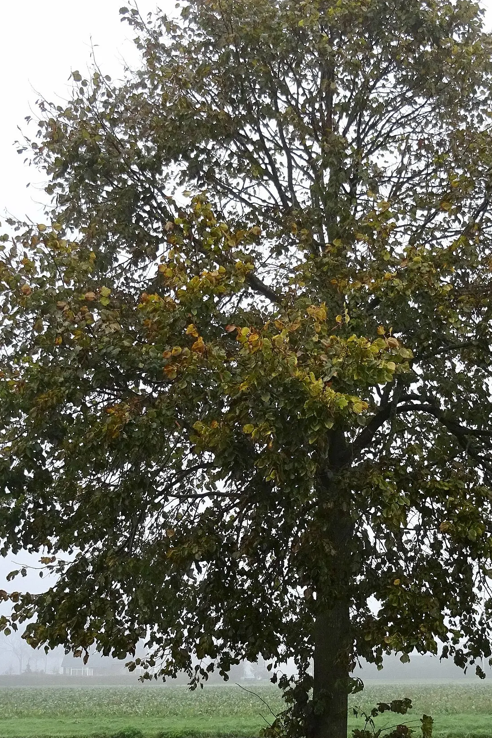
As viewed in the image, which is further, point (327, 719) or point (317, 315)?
point (327, 719)

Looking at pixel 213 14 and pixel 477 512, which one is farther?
pixel 213 14

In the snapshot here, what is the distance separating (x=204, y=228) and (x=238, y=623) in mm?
5079

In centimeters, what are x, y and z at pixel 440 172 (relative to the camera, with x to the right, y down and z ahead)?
(304, -305, 1368)

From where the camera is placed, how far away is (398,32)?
13.7 metres

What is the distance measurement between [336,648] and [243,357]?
5526 mm

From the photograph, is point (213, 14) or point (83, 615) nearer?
point (83, 615)

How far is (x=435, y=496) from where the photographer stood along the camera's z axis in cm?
1077

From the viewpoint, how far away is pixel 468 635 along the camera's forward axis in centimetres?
1270

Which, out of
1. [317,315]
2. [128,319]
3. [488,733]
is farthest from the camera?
[488,733]

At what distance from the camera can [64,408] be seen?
1158 centimetres

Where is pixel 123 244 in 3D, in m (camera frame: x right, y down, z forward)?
(-1.92, -1.96, 14.33)

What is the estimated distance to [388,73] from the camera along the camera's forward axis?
14013 mm

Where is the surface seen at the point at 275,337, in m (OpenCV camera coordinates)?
(0.32, -0.34, 9.41)

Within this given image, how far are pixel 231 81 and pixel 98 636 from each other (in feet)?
27.2

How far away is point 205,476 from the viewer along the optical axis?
41.7ft

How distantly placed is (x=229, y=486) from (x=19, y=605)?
318 centimetres

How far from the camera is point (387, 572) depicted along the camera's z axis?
11.6 m

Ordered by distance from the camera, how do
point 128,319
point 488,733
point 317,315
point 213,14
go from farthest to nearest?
point 488,733
point 213,14
point 128,319
point 317,315

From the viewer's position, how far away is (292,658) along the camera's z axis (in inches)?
498

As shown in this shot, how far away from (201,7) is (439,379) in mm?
7282

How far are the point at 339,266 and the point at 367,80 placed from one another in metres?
3.75

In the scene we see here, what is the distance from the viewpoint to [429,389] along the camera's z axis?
1203 cm
